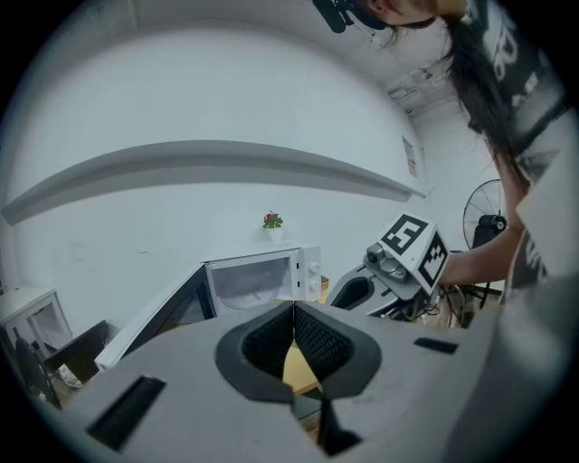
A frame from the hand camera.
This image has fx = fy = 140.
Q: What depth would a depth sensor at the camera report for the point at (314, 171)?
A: About 0.938 metres
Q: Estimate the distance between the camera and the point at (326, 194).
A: About 0.985 metres
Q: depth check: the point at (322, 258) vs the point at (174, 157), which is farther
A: The point at (322, 258)
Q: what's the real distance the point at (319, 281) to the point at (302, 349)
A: About 0.499 metres
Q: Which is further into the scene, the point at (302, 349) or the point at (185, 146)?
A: The point at (185, 146)
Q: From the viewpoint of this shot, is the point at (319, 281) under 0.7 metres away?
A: Yes
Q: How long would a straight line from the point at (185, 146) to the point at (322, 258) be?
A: About 1.090 metres
